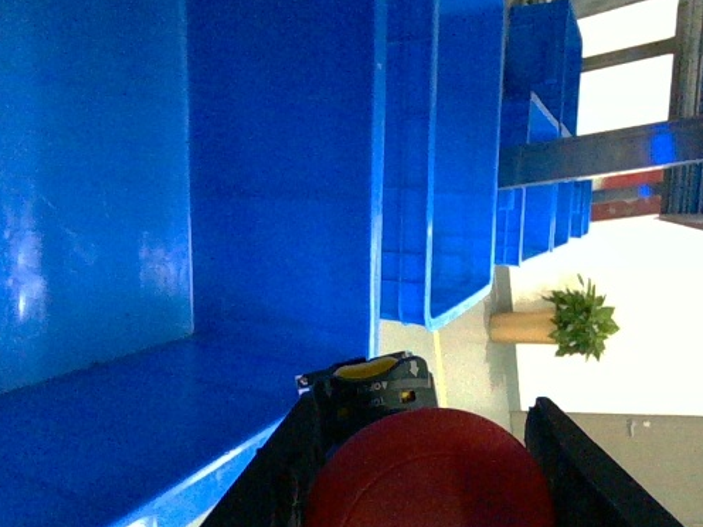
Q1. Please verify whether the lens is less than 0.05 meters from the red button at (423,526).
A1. No.

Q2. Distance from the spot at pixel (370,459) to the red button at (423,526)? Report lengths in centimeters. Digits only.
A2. 1.2

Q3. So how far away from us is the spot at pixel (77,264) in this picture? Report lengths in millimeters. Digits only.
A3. 368

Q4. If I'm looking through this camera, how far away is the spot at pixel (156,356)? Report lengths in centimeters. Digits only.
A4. 40.2

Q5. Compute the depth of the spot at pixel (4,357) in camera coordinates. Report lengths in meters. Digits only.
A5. 0.326

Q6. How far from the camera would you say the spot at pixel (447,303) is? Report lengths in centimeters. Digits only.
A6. 66.5

